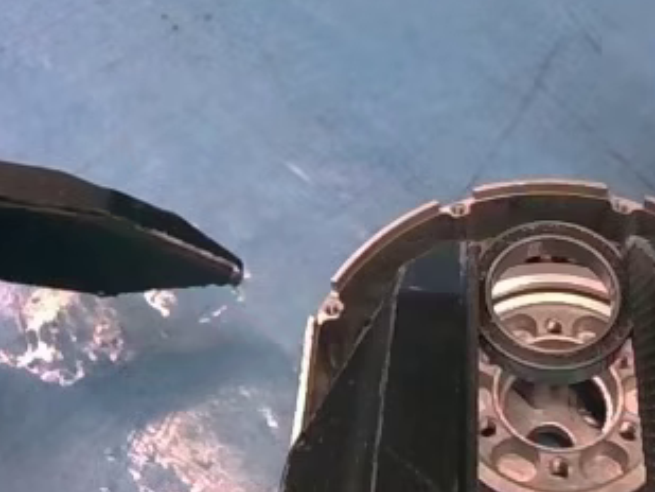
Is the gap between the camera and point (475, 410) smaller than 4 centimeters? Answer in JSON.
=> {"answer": false}
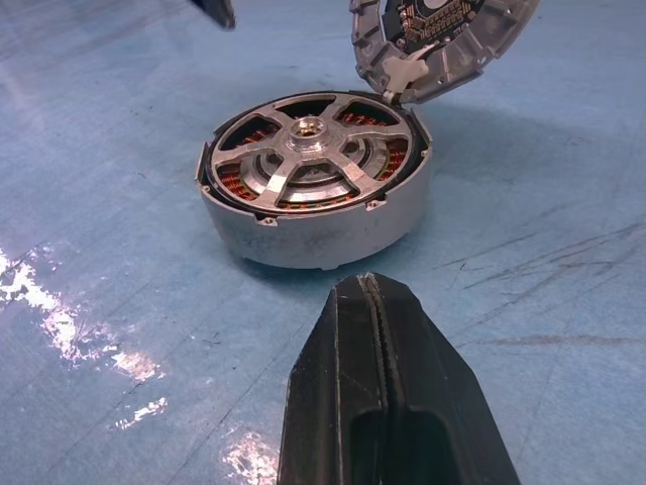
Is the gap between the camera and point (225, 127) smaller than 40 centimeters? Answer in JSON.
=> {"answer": true}
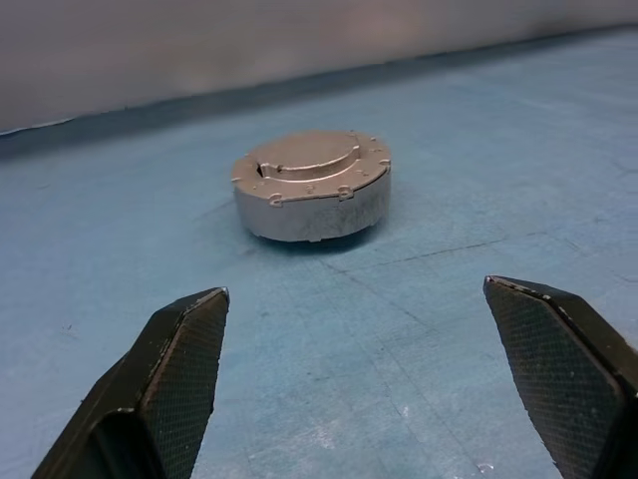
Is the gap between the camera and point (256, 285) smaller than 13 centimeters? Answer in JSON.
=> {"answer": false}
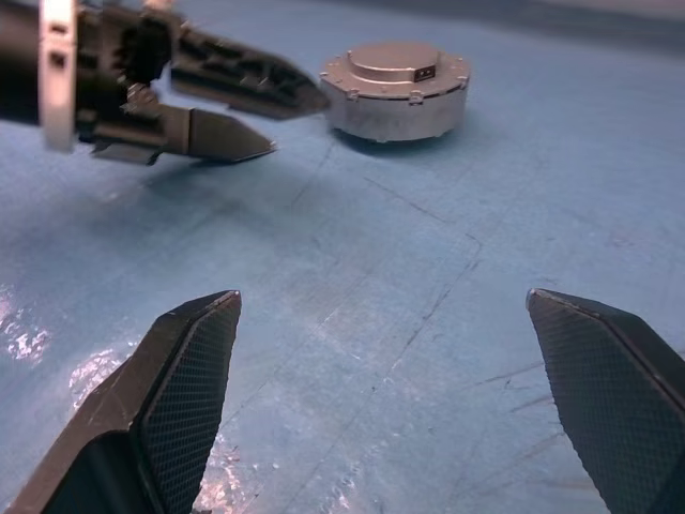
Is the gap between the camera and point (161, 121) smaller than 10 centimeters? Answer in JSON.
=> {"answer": false}
